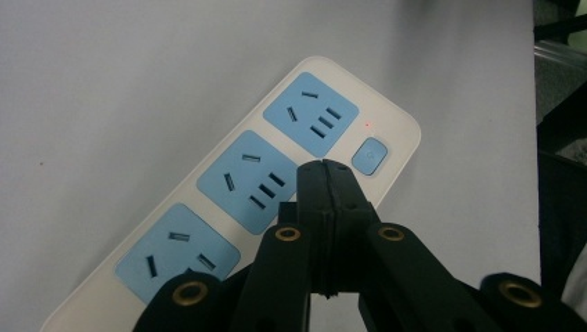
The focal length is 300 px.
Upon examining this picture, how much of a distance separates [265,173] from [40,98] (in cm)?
13.3

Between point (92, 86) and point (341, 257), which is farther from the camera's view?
point (92, 86)

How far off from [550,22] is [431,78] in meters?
1.337

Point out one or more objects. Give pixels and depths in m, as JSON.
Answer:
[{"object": "small red indicator light", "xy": [368, 125], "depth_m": 0.139}, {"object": "power strip", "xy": [229, 201], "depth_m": 0.120}]

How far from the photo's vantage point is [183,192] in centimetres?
12.0

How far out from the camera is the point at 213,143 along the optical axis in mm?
159

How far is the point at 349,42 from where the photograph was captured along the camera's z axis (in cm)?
19.3

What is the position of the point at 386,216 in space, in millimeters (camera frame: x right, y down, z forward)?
(48, 26, 156)

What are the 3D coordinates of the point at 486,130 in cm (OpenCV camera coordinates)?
(11.7, -2.1, 18.0)

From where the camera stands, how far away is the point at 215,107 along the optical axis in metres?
0.167

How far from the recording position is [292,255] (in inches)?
2.47

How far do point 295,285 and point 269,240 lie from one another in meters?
0.015

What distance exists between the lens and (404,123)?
0.142 metres

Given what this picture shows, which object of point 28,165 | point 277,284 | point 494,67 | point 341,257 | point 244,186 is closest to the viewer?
point 277,284

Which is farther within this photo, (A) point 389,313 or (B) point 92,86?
(B) point 92,86

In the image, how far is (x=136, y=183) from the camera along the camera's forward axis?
0.148m

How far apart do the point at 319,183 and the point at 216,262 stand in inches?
2.10

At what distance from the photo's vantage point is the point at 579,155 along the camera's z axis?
89.2 cm
